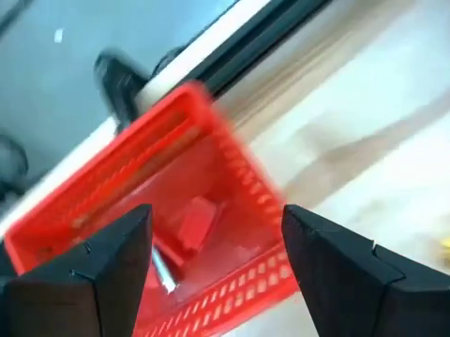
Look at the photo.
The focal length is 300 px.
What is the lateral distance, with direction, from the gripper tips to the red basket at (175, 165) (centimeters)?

2.2 centimeters left

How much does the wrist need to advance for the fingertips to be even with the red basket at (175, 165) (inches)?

approximately 4.2 inches

